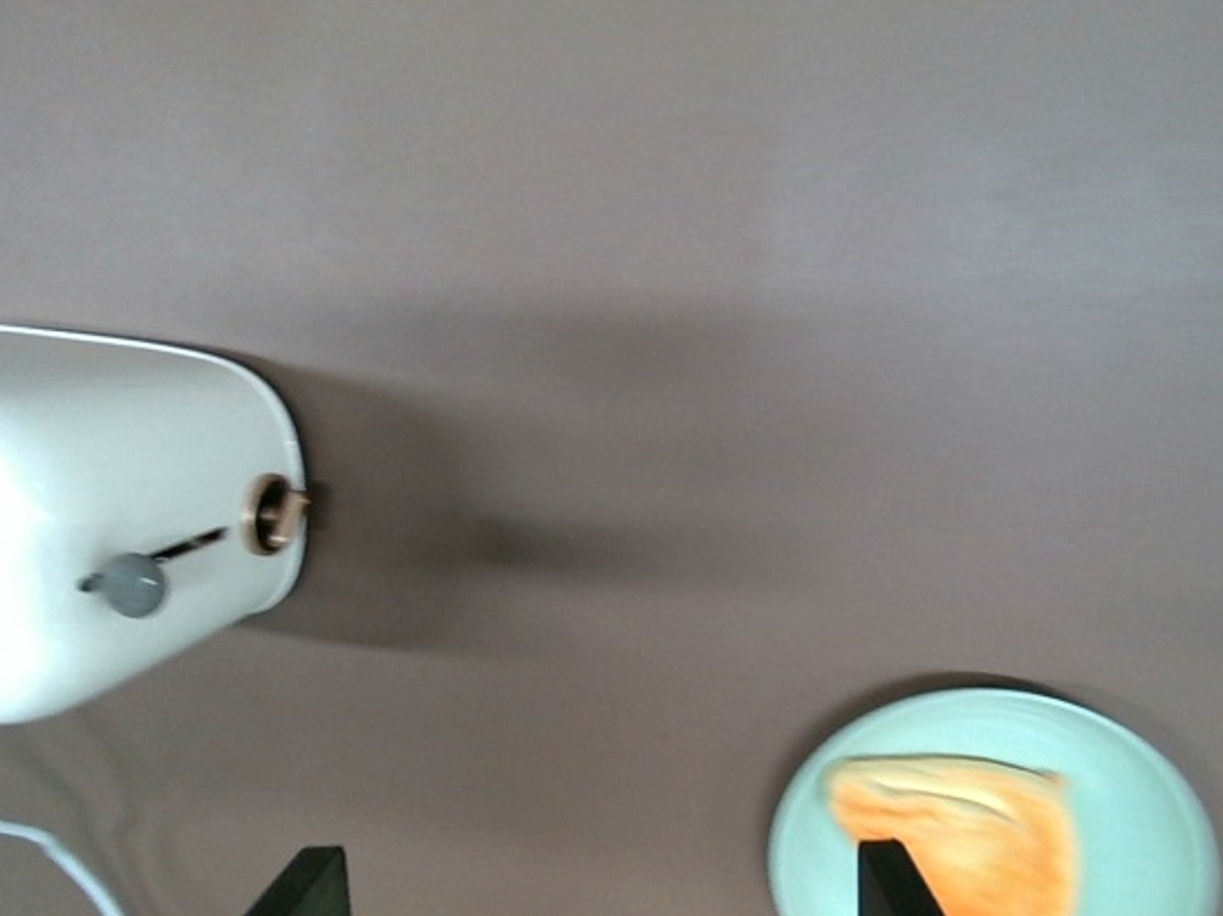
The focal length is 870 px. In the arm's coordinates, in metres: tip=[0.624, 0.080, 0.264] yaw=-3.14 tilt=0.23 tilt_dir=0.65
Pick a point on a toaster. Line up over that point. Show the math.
Toaster: at (75, 471)
Where the gripper would land: (753, 502)
Gap right in the picture ≈ -0.230 m
Gap up in the picture ≈ 0.039 m
Picture right, in the arm's axes = (cos(yaw), sin(yaw)) = (cos(-3.14), sin(-3.14)) = (-1.000, -0.002)
Picture up, in the arm's axes = (-sin(yaw), cos(yaw)) = (0.002, -1.000)
Move = gap right × picture right + gap up × picture up = -0.230 × (-1.000, -0.002) + 0.039 × (0.002, -1.000) = (0.230, -0.039) m
Target = tip + move = (0.624, 0.080) + (0.230, -0.039) = (0.854, 0.041) m
Length of the move = √(0.230² + (-0.039)²) = 0.233 m
Lined up before moving (within 0.02 m)? 0.233 ≥ 0.02, so no
